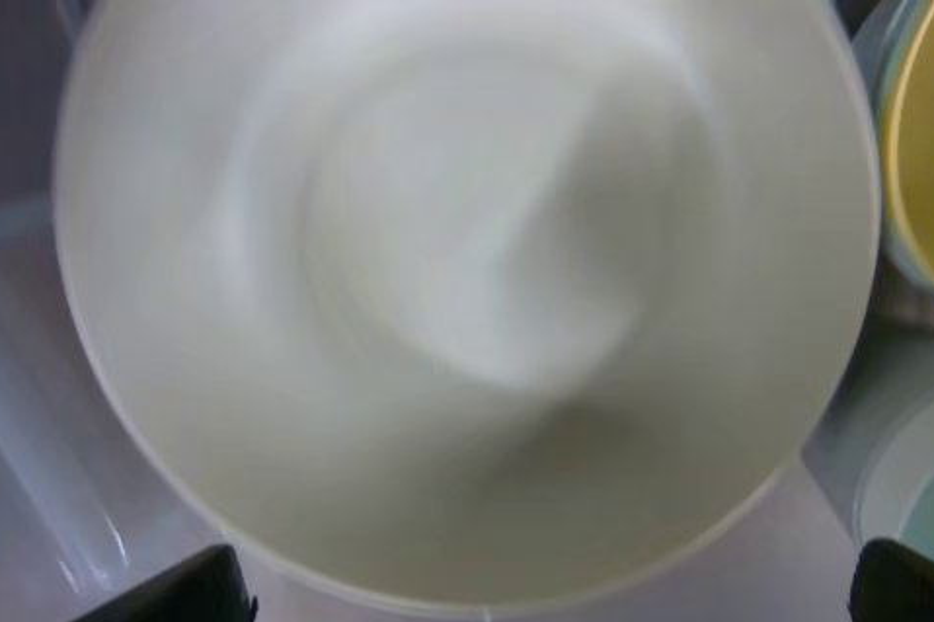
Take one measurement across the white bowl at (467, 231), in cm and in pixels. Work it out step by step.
Physical span ≈ 20.5 cm
Edges: (73, 306), (864, 306)
Span in the image = 864 - 73 = 791 px
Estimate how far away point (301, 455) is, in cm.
19.1
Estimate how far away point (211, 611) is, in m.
0.085
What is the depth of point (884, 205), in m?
0.173
